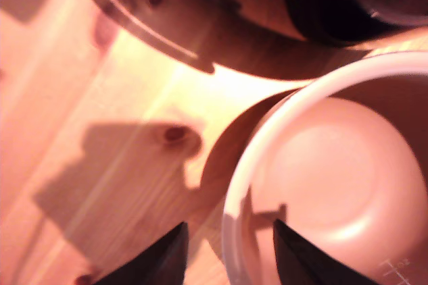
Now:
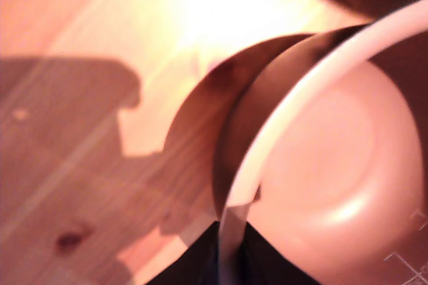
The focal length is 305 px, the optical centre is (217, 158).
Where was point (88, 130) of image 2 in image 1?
[82, 197]
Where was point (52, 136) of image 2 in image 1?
[57, 205]
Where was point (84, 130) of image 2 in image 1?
[79, 197]
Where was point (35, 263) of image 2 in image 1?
out of view
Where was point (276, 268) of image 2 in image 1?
on the gripper
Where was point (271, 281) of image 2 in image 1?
on the gripper
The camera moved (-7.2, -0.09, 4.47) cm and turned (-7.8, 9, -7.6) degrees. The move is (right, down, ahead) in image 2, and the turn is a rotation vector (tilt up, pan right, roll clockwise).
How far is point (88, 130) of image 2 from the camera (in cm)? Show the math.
Match in image 1: (82, 197)
Lens distortion: small
Corrected for the turn = (82, 197) rotated by (7.8, -9, 7.6) degrees = (19, 134)
Shift in x = 19 − 88 = -69 px
Pixels from centre = 19 − 217 = -198 px
Depth = (focal length × move right − pixels from centre × move ahead) / shift = (305 × (-7.2) − (-198) × 4.47) / (-69) = (-2196 − (-885.06)) / (-69) = -1310.94 / (-69) = 19.0 cm
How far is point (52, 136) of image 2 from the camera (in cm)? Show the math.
Match in image 1: (57, 205)
Lens distortion: small
Corrected for the turn = (57, 205) rotated by (7.8, -9, 7.6) degrees = (-11, 139)
Shift in x = -11 − 52 = -63 px
Pixels from centre = -11 − 217 = -228 px
Depth = (focal length × move right − pixels from centre × move ahead) / shift = (305 × (-7.2) − (-228) × 4.47) / (-63) = (-2196 − (-1019.16)) / (-63) = -1176.84 / (-63) = 18.7 cm
